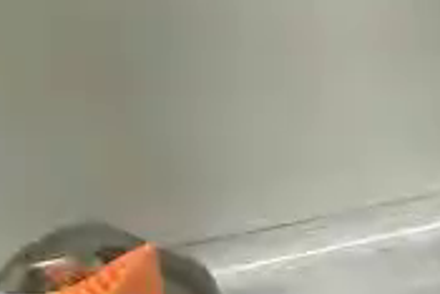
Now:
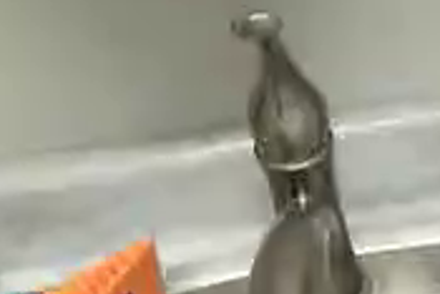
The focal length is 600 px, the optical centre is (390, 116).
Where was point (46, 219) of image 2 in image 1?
out of view
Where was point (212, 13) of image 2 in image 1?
[75, 136]
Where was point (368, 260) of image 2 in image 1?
out of view
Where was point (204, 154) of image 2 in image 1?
out of view
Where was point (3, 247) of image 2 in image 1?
out of view
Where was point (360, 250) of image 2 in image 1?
out of view
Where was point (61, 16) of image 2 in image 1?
out of view
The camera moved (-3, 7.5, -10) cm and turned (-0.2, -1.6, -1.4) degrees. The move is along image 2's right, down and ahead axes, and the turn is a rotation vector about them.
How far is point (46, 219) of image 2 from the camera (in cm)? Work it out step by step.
Same point in image 1: out of view, so can't triangulate
Estimated depth ~ 45.6 cm
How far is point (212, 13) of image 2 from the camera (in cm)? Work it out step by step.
Same point in image 1: (75, 136)
Lens distortion: small
Corrected for the turn = (75, 136) rotated by (0.2, 1.6, 1.4) degrees = (96, 126)
Disparity in x = 96 - 212 = -116 px
Pixels from centre = 96 - 390 = -294 px
Depth = (focal length * move right - pixels from centre * move ahead) / disparity = (600 * (-3) - (-294) * (-10)) / (-116) = (-1800 - 2940) / (-116) = -4740 / (-116) = 40.9 cm
